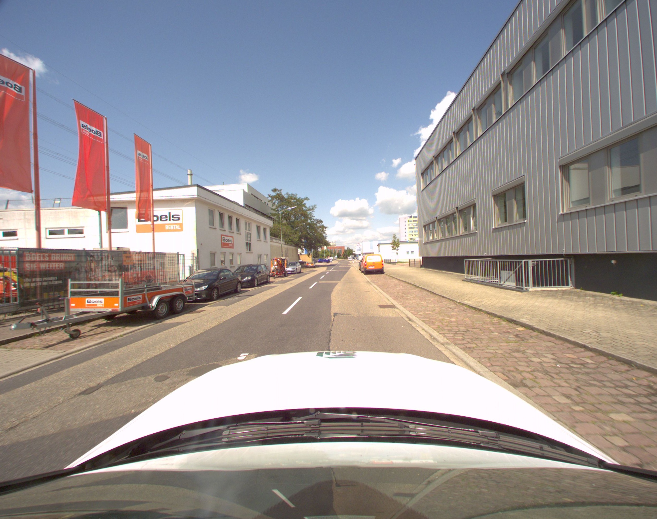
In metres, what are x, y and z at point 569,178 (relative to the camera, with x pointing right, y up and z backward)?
(7.73, 2.56, -8.03)

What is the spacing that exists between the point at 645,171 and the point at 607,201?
3.31 ft

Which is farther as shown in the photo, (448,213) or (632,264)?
(448,213)

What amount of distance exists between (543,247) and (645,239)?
122 inches

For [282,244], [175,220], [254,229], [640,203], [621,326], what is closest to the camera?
[621,326]

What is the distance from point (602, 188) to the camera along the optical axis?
6.86 meters

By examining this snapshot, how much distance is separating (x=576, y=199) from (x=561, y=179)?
0.79 meters

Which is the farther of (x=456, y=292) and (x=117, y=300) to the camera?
(x=456, y=292)

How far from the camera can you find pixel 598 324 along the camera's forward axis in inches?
186

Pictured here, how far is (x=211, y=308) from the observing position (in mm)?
9382

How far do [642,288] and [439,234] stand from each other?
13.3 metres

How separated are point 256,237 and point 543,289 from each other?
76.6 ft

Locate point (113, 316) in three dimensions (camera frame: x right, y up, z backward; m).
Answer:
(-5.59, -1.48, -6.27)

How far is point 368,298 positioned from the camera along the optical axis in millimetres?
9910

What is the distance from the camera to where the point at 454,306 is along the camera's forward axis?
7.77 m

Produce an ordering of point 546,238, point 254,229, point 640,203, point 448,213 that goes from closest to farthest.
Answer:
1. point 640,203
2. point 546,238
3. point 448,213
4. point 254,229

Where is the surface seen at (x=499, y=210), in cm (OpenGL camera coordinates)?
(789, 221, -1167)

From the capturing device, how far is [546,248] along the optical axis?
28.6ft

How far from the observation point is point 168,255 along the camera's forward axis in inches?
525

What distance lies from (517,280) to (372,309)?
24.9 feet

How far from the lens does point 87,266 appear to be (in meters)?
9.17

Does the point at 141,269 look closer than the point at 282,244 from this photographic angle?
Yes

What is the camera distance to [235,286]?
1245cm
